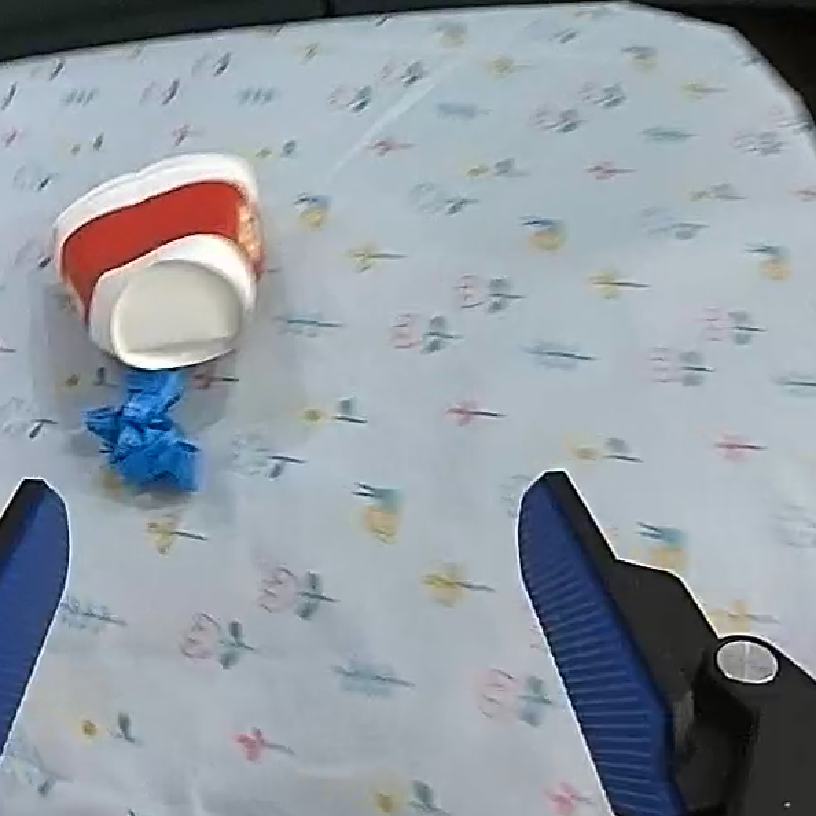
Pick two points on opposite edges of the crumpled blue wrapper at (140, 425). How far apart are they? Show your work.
Real span: about 4.4 cm
Opposite edges: (140, 370), (140, 492)
Span in the image = 492 - 370 = 122 px
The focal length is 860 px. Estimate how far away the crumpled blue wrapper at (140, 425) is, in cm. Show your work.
Depth = focal length * real span / span in the image = 860 * 4.4 / 122 = 31.0 cm
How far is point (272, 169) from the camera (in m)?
0.382
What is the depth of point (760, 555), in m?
0.244
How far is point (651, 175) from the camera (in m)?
0.349
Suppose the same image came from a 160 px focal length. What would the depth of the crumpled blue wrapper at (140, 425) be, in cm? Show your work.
Depth = focal length * real span / span in the image = 160 * 4.4 / 122 = 5.8 cm
